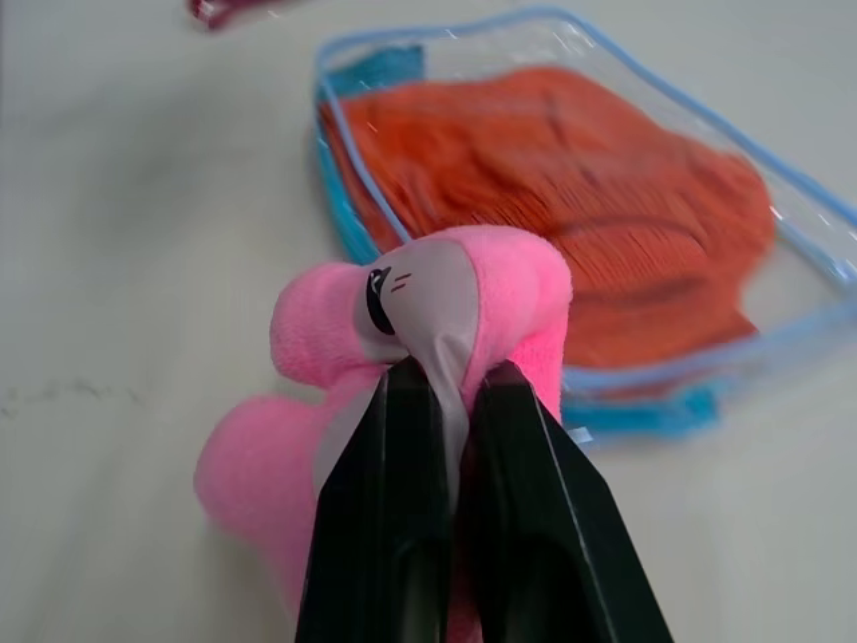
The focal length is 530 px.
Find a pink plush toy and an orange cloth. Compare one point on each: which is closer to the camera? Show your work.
Pink plush toy: pixel (465, 300), depth: about 7.9 cm
Orange cloth: pixel (659, 220), depth: about 20.4 cm
Compare the depths: 7.9 < 20.4
Closer: pink plush toy
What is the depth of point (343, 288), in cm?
11.7
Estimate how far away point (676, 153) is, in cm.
23.4
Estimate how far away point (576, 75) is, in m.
0.283
